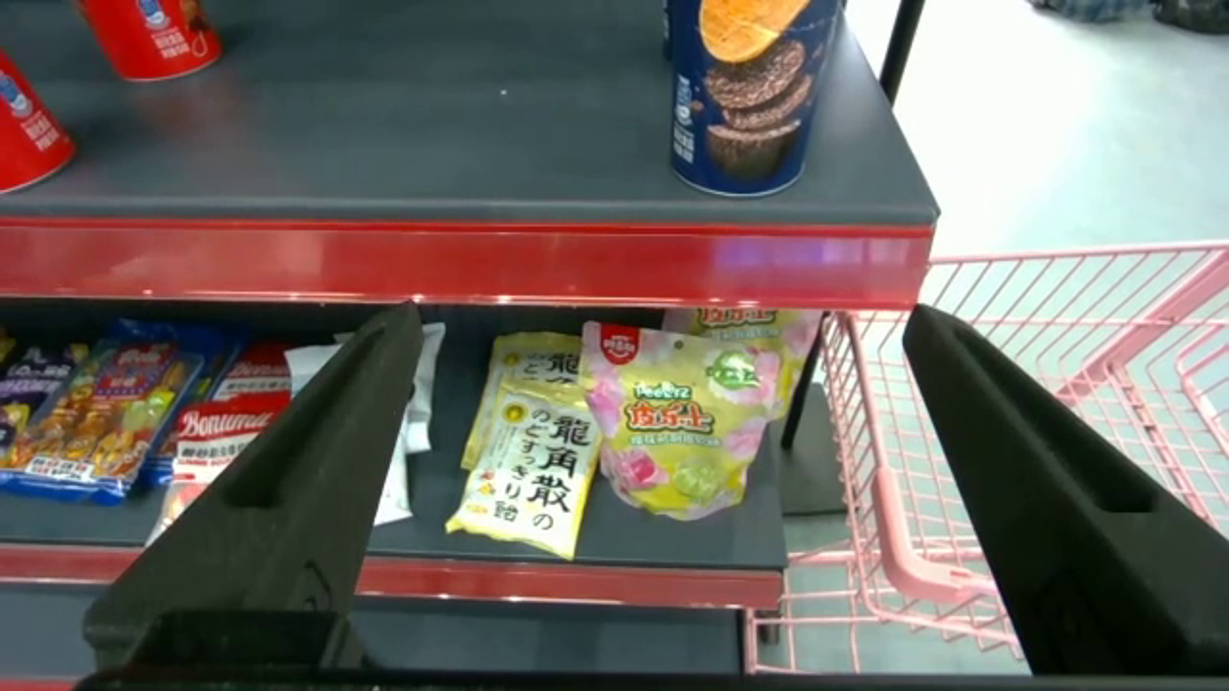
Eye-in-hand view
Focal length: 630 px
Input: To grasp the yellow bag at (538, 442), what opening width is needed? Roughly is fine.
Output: 12 cm
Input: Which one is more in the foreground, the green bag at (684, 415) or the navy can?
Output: The navy can
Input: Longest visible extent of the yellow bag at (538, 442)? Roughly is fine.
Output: 17 cm
